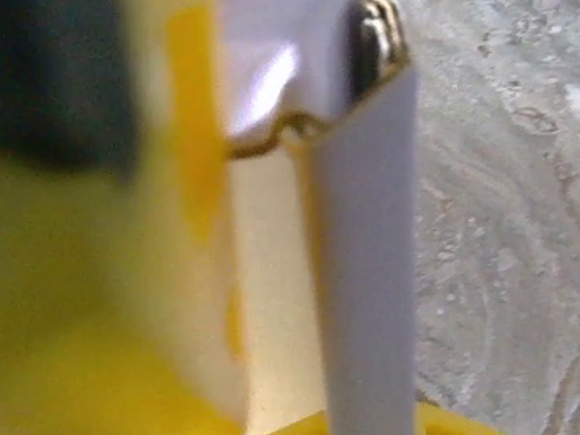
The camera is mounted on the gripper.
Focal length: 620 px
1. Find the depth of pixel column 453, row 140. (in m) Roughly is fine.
approximately 0.26 m
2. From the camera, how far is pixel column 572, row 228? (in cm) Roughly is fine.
approximately 21 cm
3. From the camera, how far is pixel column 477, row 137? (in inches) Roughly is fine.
approximately 10 in
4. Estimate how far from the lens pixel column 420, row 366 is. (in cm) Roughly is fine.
approximately 18 cm
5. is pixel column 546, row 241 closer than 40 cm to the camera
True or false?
true
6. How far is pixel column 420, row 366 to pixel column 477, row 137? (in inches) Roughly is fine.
approximately 5 in
